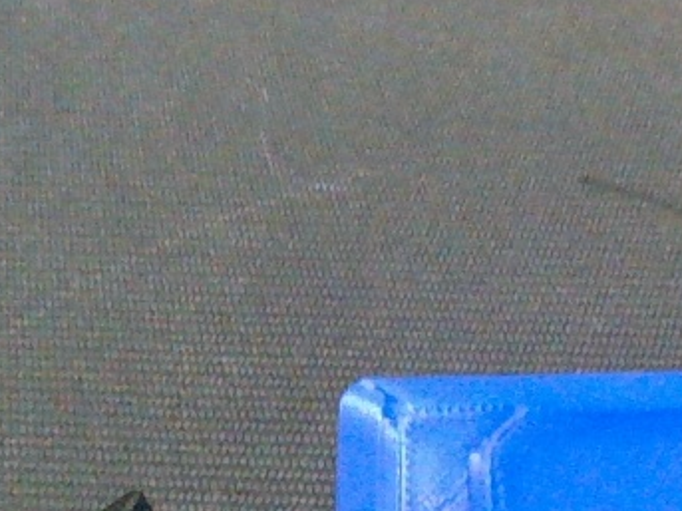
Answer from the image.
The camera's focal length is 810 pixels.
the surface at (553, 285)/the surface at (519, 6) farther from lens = The surface at (519, 6)
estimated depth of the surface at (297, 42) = 235 mm
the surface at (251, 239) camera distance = 185 mm
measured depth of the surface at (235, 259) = 182 mm
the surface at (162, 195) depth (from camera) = 196 mm
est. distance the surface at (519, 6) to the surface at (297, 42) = 67 mm
